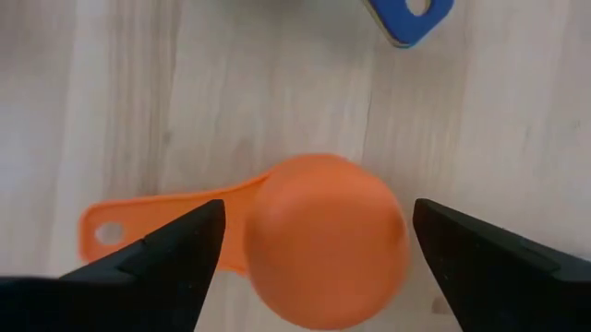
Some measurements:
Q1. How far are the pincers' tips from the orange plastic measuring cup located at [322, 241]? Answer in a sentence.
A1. Distance is 0.4 inches.

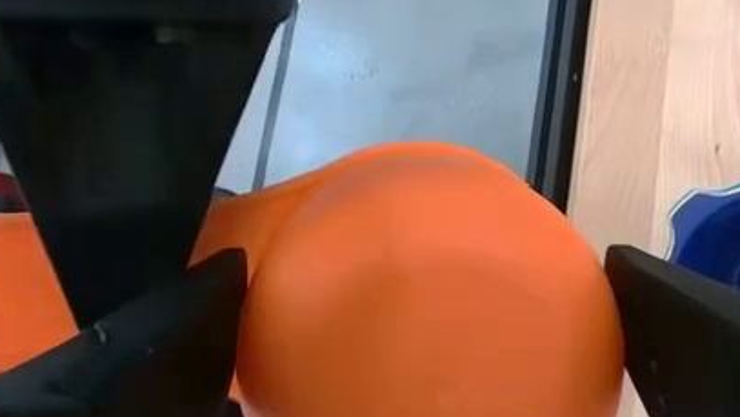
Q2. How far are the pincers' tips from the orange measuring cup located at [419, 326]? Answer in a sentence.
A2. Distance is 0.9 inches.

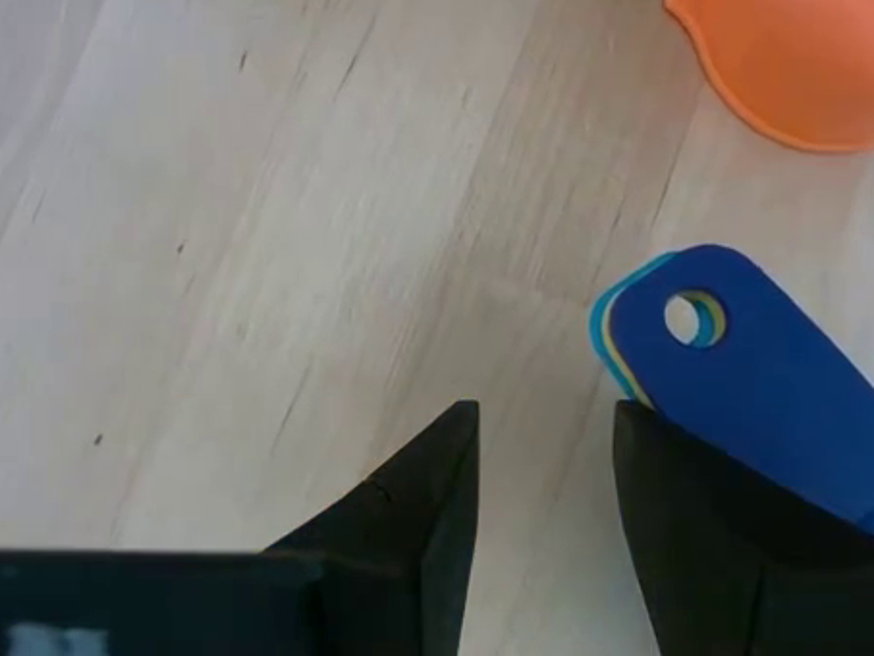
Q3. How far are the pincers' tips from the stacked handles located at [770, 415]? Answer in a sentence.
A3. Distance is 1.5 inches.

